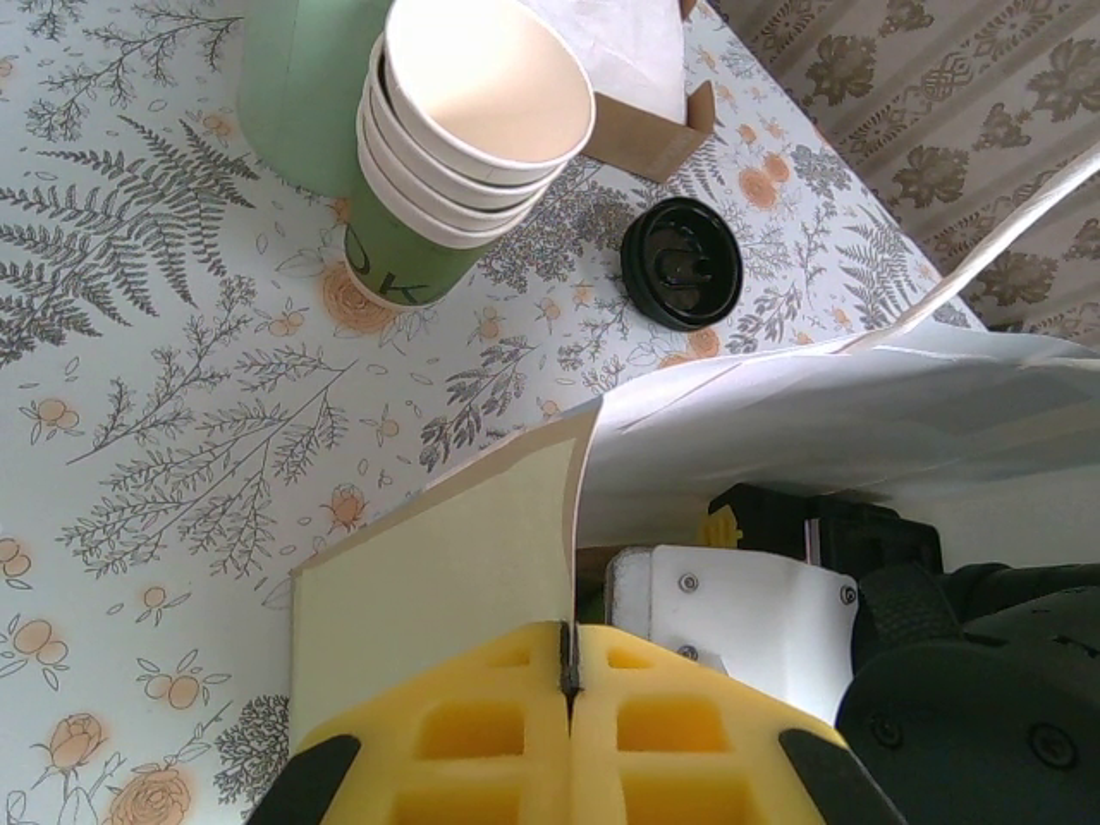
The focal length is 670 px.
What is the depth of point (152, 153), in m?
0.348
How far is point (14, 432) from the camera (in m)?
0.285
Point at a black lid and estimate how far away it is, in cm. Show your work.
Position in the image: (681, 256)
Edges: (660, 203), (701, 327)
Size in the image = √((701 - 660)² + (327 - 203)²) = 131 px
True size ≈ 8.8 cm
Depth = focal length · true size / size in the image = 670 · 8.8 / 131 = 45.0 cm
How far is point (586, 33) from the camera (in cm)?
47.1
